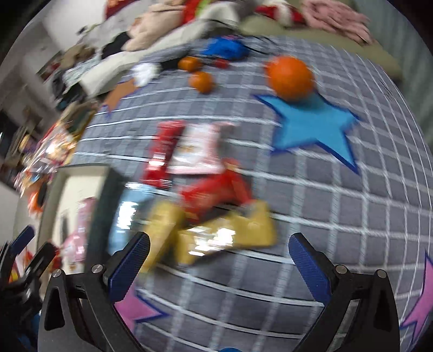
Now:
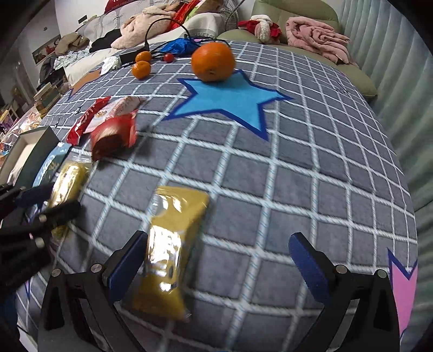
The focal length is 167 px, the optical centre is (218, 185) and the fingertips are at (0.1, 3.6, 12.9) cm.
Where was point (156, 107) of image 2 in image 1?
[251, 136]
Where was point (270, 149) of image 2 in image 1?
[362, 184]
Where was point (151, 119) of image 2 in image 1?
[254, 153]
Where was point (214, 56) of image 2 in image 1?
[300, 75]
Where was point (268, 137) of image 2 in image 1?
[359, 171]
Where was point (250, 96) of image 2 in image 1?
[331, 120]
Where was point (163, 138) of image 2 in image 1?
[280, 180]
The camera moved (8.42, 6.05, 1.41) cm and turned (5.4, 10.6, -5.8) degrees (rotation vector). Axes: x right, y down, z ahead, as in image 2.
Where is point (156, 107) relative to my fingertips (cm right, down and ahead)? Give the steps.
In image 1: (251, 136)
Lens distortion: too large to triangulate
Depth by eye ≈ 18.2 cm
Right of the camera ≈ -7.7 cm
Down from the camera ≈ -9.7 cm
Offset = (right, down, depth) − fingertips = (-7.7, -9.7, 18.2) − (0.1, 3.6, 12.9) = (-7.8, -13.3, 5.3) cm
Between the fingers? no
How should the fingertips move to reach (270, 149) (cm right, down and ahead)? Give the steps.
In image 1: (362, 184)
Lens distortion: too large to triangulate
Depth by eye ≈ 14.9 cm
Right of the camera ≈ 4.9 cm
Down from the camera ≈ -3.4 cm
Offset = (right, down, depth) − fingertips = (4.9, -3.4, 14.9) − (0.1, 3.6, 12.9) = (4.8, -7.0, 2.0) cm
Between the fingers? no
